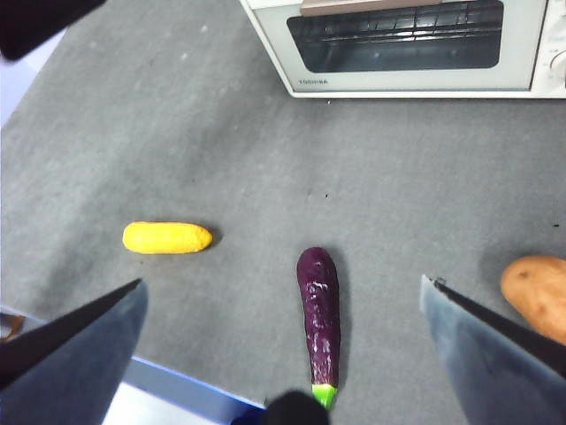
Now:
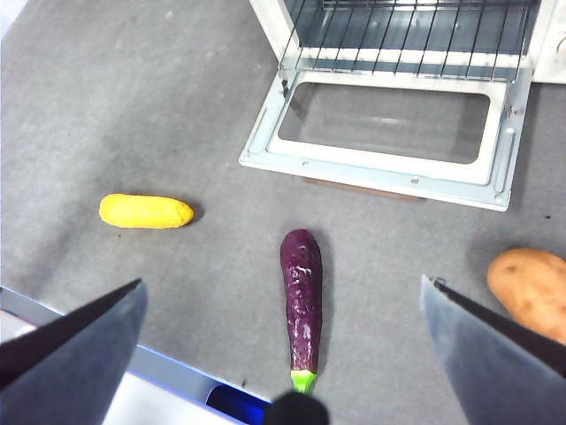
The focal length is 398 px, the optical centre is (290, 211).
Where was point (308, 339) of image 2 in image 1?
[327, 353]
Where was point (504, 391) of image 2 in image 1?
on the gripper
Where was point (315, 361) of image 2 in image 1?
[335, 375]
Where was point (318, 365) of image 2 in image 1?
[339, 379]
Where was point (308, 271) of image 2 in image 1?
[324, 286]
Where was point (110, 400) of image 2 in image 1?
on the gripper
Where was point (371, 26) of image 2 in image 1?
[374, 57]
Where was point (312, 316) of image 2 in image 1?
[330, 330]
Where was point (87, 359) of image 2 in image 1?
on the gripper
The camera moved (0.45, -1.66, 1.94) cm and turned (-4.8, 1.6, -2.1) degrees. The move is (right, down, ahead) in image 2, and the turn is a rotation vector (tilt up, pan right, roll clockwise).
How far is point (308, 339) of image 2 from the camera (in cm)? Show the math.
Same point in image 1: (327, 353)
Lens distortion: small
With the camera's turn undone = (327, 353) rotated by (4.8, -1.6, 2.1) degrees = (311, 317)
Shift in y = 317 − 339 = -22 px
Pixels from centre = 317 − 211 = 106 px
Depth = (focal length × move down − pixels from centre × move ahead) ÷ shift = (398 × (-1.66) − 106 × 1.94) ÷ (-22) = (-660.68 − 205.64) ÷ (-22) = -866.32 ÷ (-22) = 39.4 cm
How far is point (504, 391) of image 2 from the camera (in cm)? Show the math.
Same point in image 1: it moves with the camera, so can't triangulate
Estimated depth ≈ 9.3 cm
